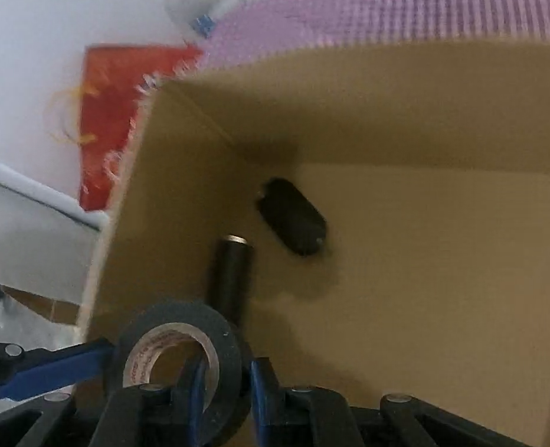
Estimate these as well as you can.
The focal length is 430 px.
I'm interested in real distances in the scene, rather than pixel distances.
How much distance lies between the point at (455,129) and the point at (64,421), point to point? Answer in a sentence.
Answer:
My estimate is 21.3 centimeters.
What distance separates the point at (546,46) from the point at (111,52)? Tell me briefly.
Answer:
Roughly 76.6 centimeters in a straight line.
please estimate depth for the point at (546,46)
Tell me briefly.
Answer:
Depth: 13.8 centimeters.
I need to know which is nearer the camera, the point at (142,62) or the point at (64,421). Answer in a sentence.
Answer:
Pretty sure it's the point at (64,421).
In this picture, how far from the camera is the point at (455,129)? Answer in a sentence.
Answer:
Its depth is about 21.2 centimeters.
